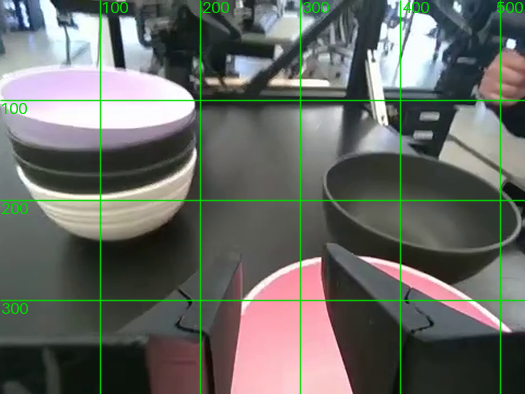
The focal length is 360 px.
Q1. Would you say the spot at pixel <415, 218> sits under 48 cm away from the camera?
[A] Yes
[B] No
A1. A

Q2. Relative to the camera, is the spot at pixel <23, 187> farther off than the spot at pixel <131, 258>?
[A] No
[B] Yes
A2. B

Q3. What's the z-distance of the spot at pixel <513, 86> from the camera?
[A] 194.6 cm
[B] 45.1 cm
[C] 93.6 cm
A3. B

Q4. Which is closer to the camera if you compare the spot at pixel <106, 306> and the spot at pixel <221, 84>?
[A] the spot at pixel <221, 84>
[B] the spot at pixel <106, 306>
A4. B

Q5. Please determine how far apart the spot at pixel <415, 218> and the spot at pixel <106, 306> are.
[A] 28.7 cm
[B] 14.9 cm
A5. A

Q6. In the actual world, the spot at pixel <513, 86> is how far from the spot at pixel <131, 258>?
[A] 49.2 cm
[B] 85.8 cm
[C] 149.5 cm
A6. A

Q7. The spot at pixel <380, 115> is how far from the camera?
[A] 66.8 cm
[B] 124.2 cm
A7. A

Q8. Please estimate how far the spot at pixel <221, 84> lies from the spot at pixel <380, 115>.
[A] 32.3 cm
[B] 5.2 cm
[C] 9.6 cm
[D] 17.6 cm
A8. A

